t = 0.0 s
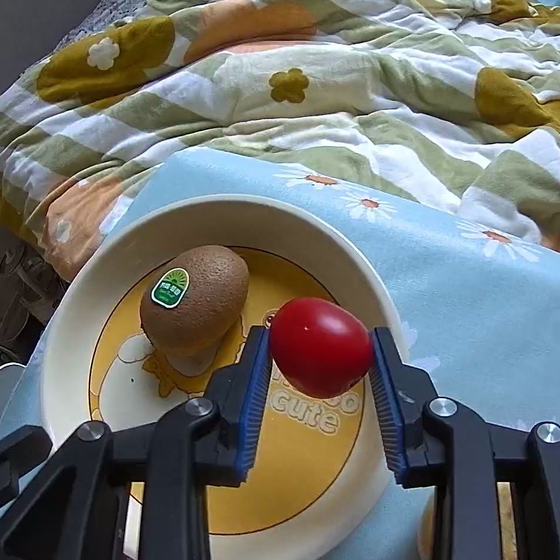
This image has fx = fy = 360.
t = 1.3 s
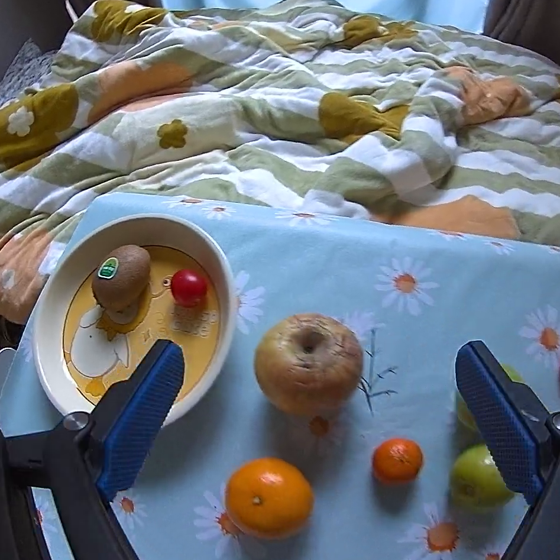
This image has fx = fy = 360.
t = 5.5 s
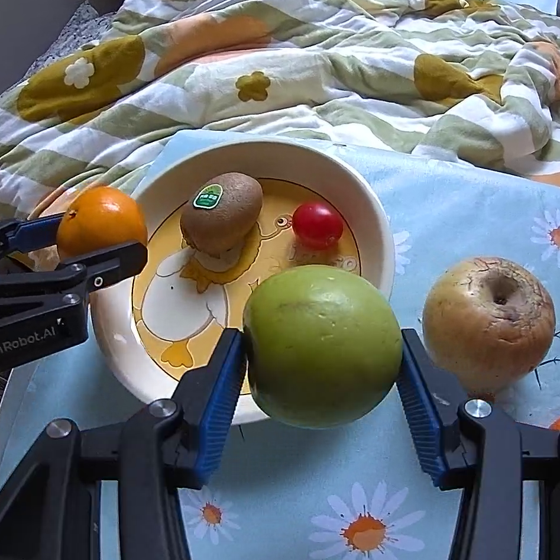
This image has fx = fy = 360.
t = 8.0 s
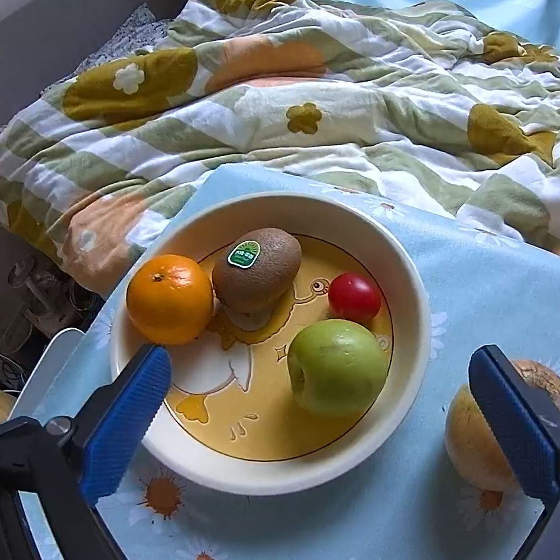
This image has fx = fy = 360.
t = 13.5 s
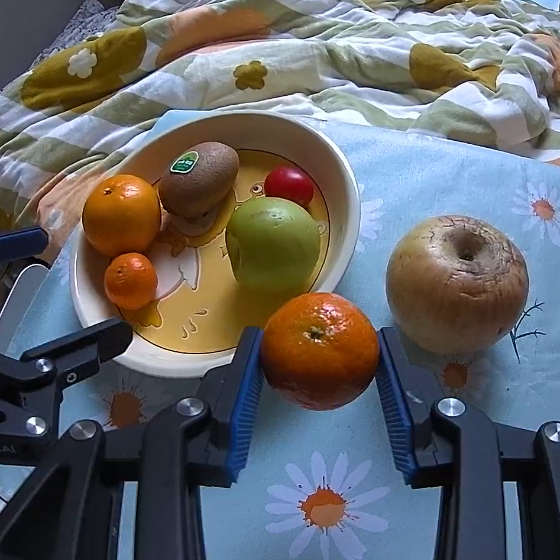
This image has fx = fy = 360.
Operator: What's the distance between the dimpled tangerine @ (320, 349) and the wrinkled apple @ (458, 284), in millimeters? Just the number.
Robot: 73
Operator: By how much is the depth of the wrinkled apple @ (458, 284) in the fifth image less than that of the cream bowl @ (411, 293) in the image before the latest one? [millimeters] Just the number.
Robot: 62
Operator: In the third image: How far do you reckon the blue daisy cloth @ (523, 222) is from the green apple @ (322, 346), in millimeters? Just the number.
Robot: 220
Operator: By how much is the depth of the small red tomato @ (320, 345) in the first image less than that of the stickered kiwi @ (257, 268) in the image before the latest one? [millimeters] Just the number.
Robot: 114
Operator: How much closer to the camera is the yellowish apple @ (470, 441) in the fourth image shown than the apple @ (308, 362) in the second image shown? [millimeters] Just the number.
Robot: 76
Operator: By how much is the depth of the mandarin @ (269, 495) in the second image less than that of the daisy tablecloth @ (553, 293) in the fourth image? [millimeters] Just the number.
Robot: 45
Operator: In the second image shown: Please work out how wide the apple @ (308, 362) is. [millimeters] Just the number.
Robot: 68
